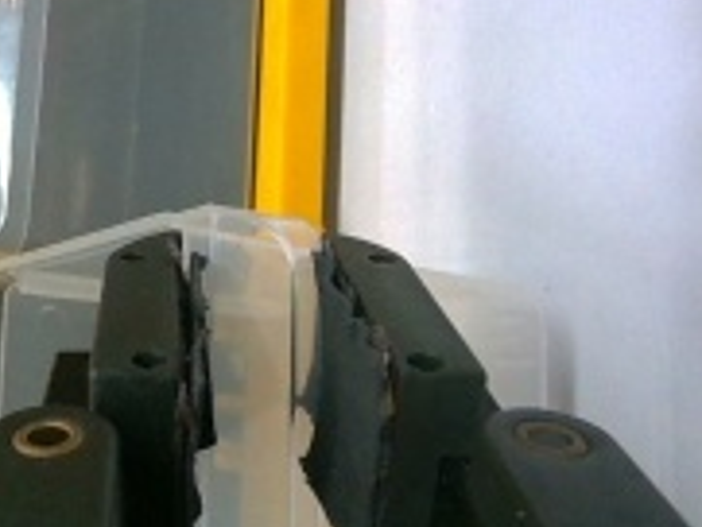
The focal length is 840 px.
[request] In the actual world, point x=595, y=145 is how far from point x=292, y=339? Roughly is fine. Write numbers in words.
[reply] eleven centimetres
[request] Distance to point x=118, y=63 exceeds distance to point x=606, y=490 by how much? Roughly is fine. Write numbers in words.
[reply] thirteen centimetres
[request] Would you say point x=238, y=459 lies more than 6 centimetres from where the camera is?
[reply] yes
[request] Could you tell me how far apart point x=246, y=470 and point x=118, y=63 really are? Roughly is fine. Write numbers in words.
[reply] fourteen centimetres
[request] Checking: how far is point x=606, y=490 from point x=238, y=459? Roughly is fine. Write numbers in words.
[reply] four centimetres
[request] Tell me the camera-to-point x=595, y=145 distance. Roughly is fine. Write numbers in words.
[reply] eighteen centimetres
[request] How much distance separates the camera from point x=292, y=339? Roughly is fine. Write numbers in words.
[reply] nine centimetres
